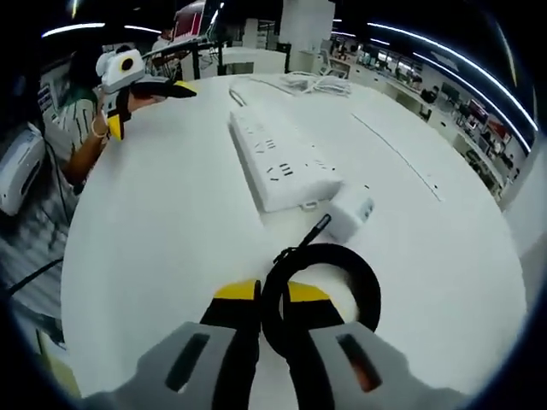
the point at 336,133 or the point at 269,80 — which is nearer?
the point at 336,133

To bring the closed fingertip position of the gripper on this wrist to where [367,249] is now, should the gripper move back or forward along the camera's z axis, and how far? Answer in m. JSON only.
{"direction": "forward", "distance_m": 0.028}

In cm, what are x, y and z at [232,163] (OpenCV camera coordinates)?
(-5.1, -5.1, 22.0)

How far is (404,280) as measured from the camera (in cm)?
13.3

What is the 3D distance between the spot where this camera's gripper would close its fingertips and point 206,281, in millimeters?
66

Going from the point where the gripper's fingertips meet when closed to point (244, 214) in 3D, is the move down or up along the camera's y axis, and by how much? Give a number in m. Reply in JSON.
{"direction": "up", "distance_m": 0.045}

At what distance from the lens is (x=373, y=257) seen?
0.151m

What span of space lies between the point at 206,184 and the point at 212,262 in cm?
9.4

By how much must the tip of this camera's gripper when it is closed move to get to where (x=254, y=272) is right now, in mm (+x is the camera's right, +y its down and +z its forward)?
(-26, 1, 11)

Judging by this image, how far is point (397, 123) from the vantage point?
420 mm

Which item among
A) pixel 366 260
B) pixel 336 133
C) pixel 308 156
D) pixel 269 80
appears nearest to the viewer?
pixel 366 260

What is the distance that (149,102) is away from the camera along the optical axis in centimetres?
24.9

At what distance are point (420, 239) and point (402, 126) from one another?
1.403 feet

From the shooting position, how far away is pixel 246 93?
409mm

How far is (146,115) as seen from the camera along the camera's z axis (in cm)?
32.9

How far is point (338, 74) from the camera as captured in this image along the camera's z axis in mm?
2282

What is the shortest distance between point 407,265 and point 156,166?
335 millimetres

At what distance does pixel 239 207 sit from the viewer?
0.585 feet

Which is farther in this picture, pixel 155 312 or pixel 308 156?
pixel 308 156

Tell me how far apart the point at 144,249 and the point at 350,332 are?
180 mm

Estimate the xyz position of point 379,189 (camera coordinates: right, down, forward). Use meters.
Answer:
(0.146, -0.020, 0.213)

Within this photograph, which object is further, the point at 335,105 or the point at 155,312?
the point at 335,105

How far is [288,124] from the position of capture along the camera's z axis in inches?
9.17

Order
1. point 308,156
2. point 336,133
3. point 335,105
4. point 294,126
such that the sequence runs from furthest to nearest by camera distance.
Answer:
point 335,105
point 336,133
point 294,126
point 308,156

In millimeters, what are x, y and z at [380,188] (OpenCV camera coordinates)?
(149, -21, 215)

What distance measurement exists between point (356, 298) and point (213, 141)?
0.268 m
